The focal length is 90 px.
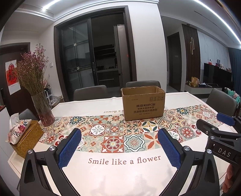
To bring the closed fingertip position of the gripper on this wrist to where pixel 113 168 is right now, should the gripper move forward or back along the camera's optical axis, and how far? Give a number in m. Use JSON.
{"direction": "forward", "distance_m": 0.135}

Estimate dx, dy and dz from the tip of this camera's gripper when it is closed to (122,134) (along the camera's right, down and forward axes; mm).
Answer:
(17, 117, 295)

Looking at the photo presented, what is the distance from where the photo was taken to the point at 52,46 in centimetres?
127.8

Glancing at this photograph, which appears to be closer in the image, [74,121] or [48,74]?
[74,121]

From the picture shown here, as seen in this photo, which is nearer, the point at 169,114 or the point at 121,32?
the point at 169,114

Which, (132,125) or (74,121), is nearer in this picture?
(132,125)

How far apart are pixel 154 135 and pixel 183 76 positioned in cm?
288.0

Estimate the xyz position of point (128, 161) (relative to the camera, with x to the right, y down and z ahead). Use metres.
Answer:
(0.035, 0.215, 0.286)

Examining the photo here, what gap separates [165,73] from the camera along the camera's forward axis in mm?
1514

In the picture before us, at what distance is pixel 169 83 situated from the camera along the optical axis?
3520 mm

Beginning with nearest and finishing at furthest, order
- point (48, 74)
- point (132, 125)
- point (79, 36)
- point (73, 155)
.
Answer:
1. point (73, 155)
2. point (132, 125)
3. point (79, 36)
4. point (48, 74)

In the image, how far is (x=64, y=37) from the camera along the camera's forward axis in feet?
4.314

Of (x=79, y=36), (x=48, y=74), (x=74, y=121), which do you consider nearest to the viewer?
(x=74, y=121)

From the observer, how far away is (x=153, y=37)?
1.241 meters

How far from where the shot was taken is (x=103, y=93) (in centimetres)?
89.7

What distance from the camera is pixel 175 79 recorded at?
3.001 m

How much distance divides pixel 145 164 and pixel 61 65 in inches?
82.83

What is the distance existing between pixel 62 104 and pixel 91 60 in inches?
41.43

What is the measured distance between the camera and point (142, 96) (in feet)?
1.488

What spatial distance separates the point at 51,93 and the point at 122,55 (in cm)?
174.5

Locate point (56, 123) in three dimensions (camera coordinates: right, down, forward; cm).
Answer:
(-45.4, 15.1, 54.5)

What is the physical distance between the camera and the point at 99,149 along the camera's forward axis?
349 mm

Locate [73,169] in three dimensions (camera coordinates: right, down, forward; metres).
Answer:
(-0.174, 0.255, 0.253)

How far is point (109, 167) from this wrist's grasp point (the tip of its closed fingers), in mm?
243

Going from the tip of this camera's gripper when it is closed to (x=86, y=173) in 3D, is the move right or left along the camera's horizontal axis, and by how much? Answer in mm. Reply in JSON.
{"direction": "left", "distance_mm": 118}

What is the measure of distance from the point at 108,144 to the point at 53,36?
2.201 m

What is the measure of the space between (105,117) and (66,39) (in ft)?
6.177
